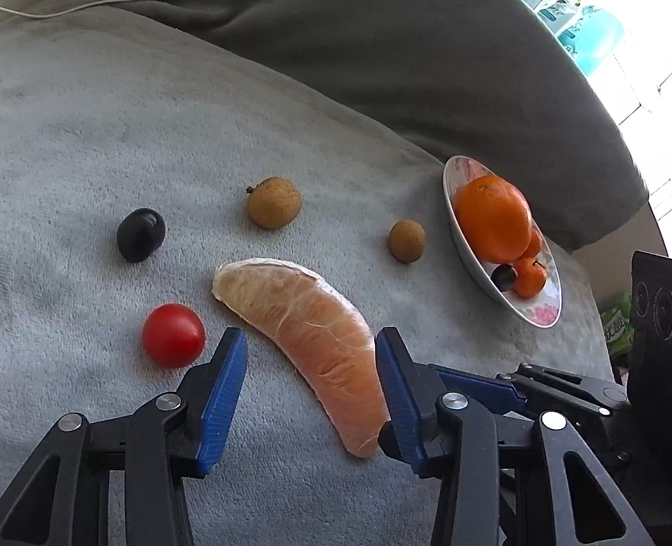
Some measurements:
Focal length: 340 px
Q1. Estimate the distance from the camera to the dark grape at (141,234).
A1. 4.9 inches

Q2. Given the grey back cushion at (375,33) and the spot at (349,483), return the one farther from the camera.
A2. the grey back cushion at (375,33)

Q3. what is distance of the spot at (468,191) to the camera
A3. 9.7 inches

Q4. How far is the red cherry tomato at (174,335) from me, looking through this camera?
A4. 4.5 inches

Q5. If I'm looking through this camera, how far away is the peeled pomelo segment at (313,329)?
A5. 5.9 inches

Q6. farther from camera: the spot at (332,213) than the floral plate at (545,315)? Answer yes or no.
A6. no

